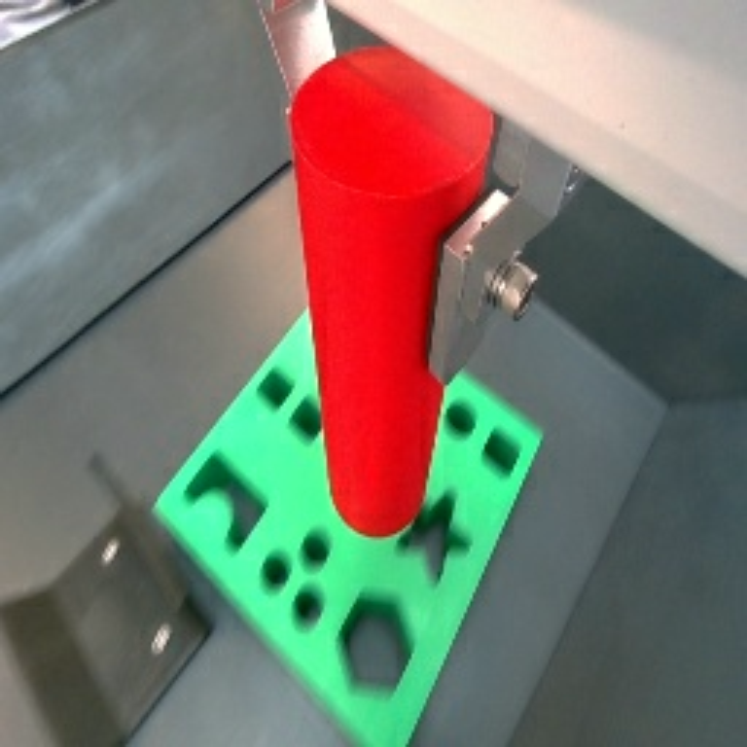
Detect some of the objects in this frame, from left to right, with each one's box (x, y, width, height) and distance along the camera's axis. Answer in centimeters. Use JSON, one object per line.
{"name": "dark metal bracket", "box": [0, 461, 207, 286], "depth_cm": 35.4}
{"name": "green shape sorting board", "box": [155, 315, 385, 432], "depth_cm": 40.6}

